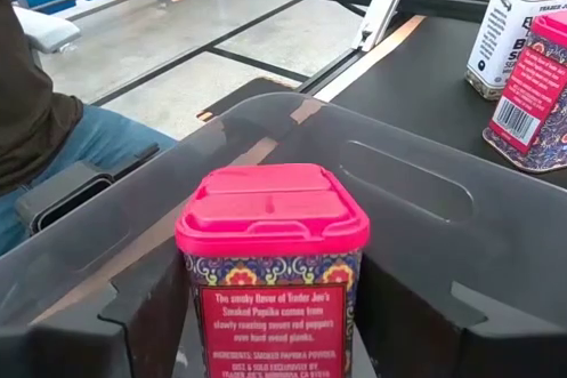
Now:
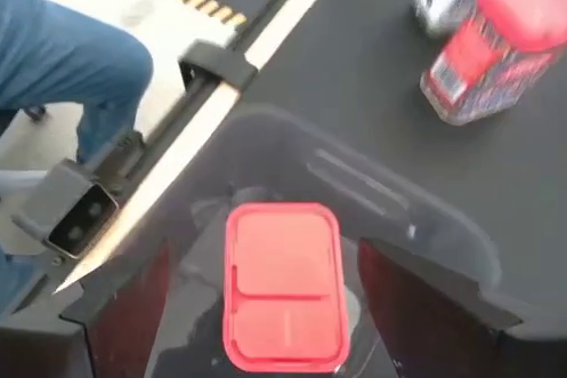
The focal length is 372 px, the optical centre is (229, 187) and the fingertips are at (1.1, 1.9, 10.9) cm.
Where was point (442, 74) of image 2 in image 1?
[505, 119]
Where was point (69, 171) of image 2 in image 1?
[81, 166]
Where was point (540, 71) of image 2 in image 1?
out of view
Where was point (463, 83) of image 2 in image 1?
[533, 120]
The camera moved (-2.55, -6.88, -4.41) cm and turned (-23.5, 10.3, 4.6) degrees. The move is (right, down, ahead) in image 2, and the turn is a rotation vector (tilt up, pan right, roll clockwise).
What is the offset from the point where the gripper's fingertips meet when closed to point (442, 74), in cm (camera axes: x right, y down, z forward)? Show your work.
Match in image 1: (505, 119)
Lens distortion: small
With the camera's turn undone = (505, 119) rotated by (23.5, -10.3, -4.6) degrees = (438, -65)
Parallax in y = -65 − 74 = -139 px
Pixels from centre = -65 − 187 = -252 px
Depth = (focal length × move down − pixels from centre × move ahead) / parallax = (372 × (-6.88) − (-252) × (-4.41)) / (-139) = (-2559.36 − 1111.32) / (-139) = -3670.68 / (-139) = 26.4 cm
Right of the camera = (x − centre x) × depth / focal length = (442 − 229) × 26.4 / 372 = 15.1 cm
Down from the camera = (y − centre y) × depth / focal length = (74 − 187) × 26.4 / 372 = -8.0 cm
From the fingertips = (right, down, depth) − fingertips = (15.1, -8.0, 26.4) − (1.1, 1.9, 10.9) = (14.0, -9.9, 15.5) cm
Would the fingertips close on that exact spot? no
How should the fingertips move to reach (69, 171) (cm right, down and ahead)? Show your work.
Match in image 1: (81, 166)
Lens distortion: small
With the camera's turn undone = (81, 166) rotated by (23.5, -10.3, -4.6) degrees = (-36, 7)
Parallax in y = 7 − 171 = -164 px
Pixels from centre = 7 − 187 = -180 px
Depth = (focal length × move down − pixels from centre × move ahead) / parallax = (372 × (-6.88) − (-180) × (-4.41)) / (-164) = (-2559.36 − 793.8) / (-164) = -3353.16 / (-164) = 20.4 cm
Right of the camera = (x − centre x) × depth / focal length = (69 − 229) × 20.4 / 372 = -8.8 cm
Down from the camera = (y − centre y) × depth / focal length = (171 − 187) × 20.4 / 372 = -0.9 cm
From the fingertips = (right, down, depth) − fingertips = (-8.8, -0.9, 20.4) − (1.1, 1.9, 10.9) = (-9.9, -2.8, 9.5) cm
Would the fingertips close on that exact spot? no
